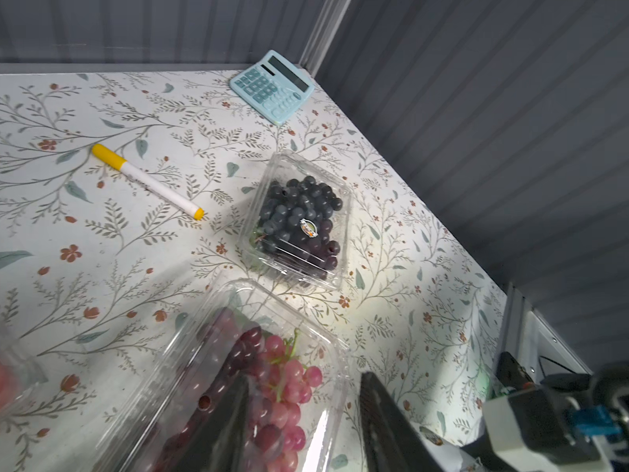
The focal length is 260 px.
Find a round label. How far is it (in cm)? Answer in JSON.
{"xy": [309, 228], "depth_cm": 31.6}
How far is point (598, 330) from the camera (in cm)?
55.4
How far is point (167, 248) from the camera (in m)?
0.299
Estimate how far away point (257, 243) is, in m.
0.288
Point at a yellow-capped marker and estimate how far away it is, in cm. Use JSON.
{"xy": [99, 150], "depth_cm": 30.7}
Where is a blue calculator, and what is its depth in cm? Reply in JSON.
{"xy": [272, 85], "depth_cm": 52.8}
